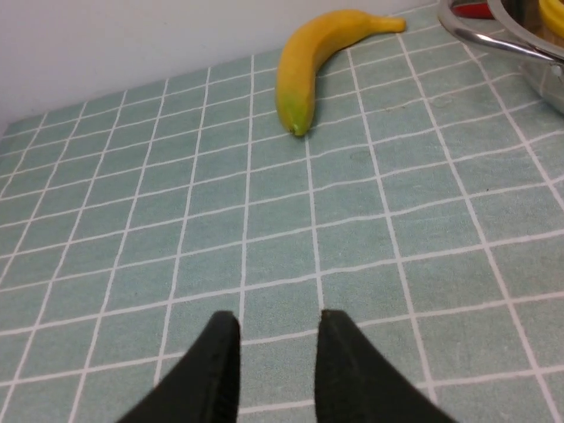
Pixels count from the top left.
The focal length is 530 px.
The spot at (x=556, y=85) lies at roughly 319mm from the camera.
The spot at (x=19, y=306) lies at roughly 360mm from the camera.
The spot at (x=220, y=322) lies at roughly 107mm from the camera.
